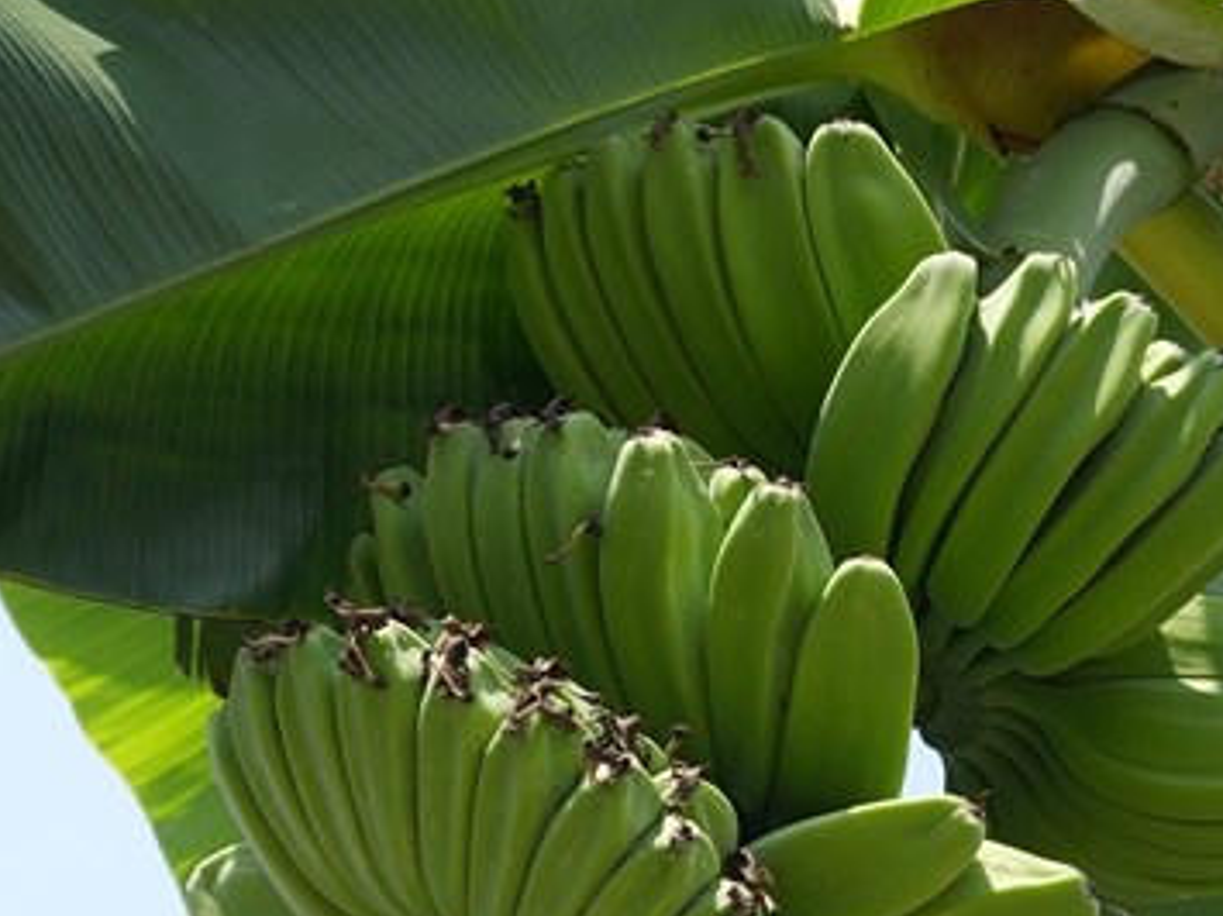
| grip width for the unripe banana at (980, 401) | 0.03 m |
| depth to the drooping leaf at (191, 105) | 1.91 m |
